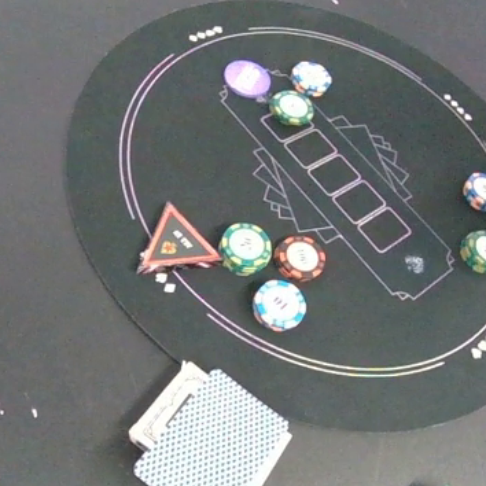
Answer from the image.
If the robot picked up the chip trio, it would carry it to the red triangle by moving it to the left in the frame.
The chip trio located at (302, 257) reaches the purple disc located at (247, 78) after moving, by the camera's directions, 44 mm to the left, 186 mm up and 86 mm forward.
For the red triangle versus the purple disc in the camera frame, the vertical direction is down.
